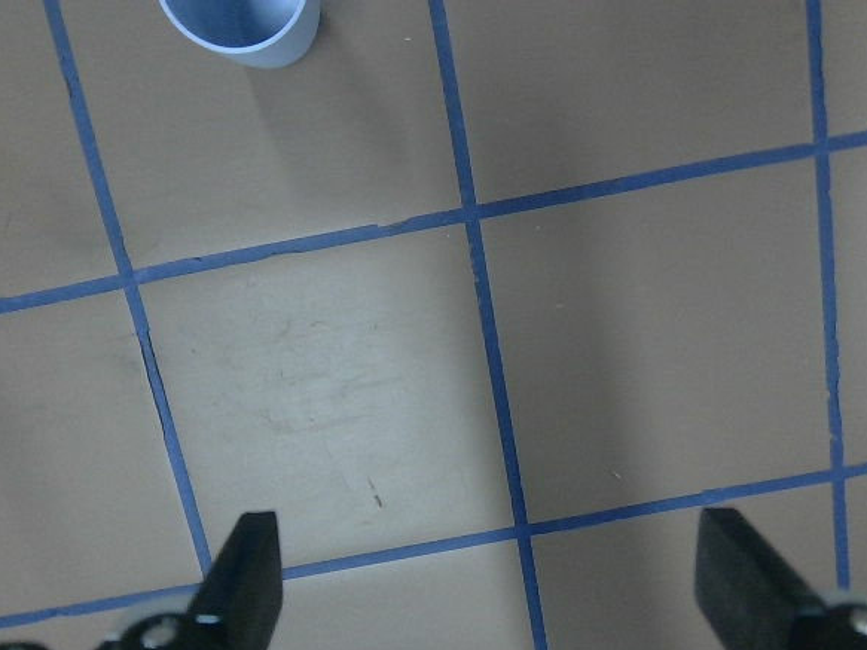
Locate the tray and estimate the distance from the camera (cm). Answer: not in view
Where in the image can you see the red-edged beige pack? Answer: no red-edged beige pack in this image
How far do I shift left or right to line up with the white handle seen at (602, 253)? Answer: not in view
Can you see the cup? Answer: yes
